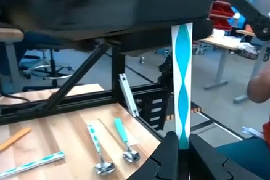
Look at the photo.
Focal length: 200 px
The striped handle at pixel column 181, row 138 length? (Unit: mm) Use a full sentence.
Tip to tip, the striped handle at pixel column 181, row 138 measures about 59 millimetres.
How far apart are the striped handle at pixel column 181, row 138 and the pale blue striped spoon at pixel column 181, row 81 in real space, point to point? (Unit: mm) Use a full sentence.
The Euclidean distance from the striped handle at pixel column 181, row 138 to the pale blue striped spoon at pixel column 181, row 81 measures 28 millimetres.
